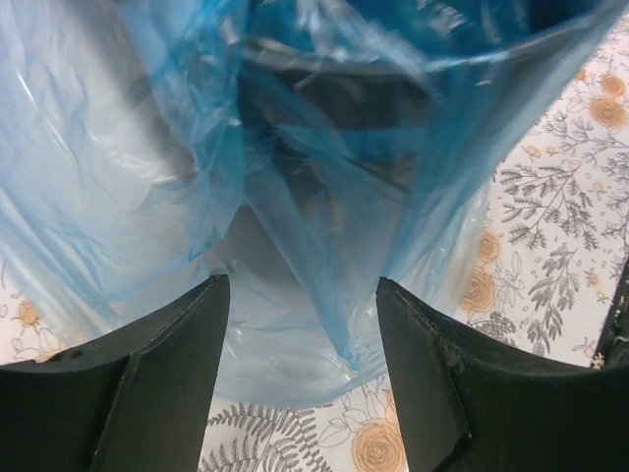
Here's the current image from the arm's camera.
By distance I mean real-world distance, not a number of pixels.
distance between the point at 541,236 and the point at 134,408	365 mm
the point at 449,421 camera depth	75 mm
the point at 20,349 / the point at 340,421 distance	239 mm
